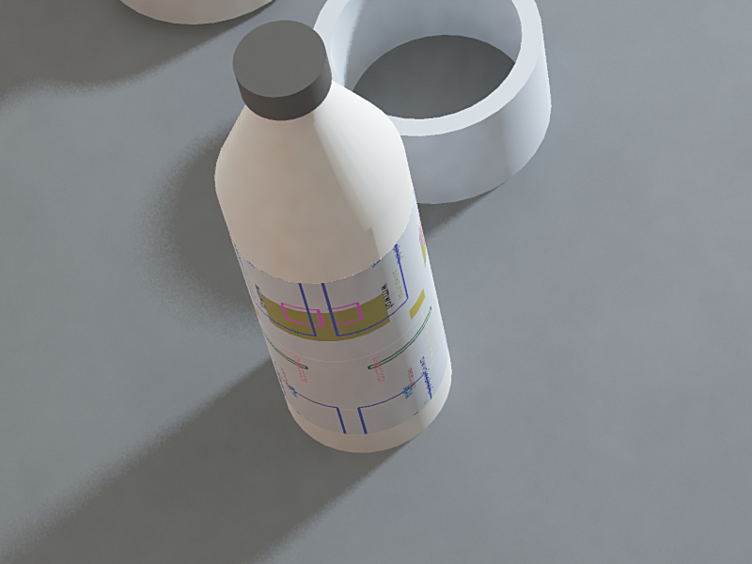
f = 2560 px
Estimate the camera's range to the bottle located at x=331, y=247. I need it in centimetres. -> Approximately 84.5 centimetres
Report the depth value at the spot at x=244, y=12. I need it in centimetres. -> Approximately 107.9 centimetres
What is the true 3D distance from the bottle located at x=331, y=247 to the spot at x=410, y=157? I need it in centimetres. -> Approximately 15.7 centimetres
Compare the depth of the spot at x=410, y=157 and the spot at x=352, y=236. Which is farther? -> The spot at x=410, y=157
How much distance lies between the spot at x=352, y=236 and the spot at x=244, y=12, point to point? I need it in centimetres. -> Approximately 25.8 centimetres
